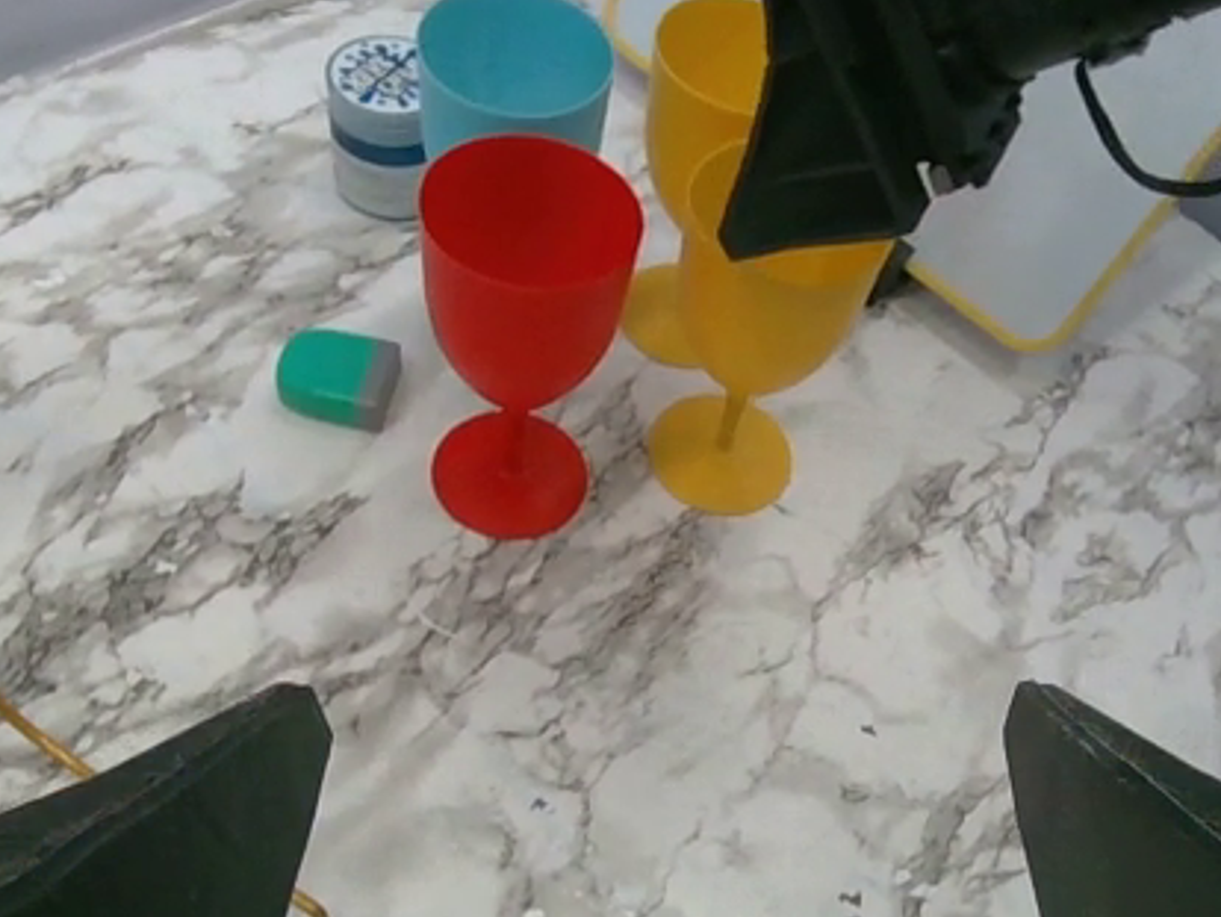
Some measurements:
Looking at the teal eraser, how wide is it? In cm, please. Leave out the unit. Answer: 5.5
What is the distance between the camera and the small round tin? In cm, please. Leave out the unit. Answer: 58.7
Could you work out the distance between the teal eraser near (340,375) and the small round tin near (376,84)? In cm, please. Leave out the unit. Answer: 16.0
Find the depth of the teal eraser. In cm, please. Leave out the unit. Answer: 55.0
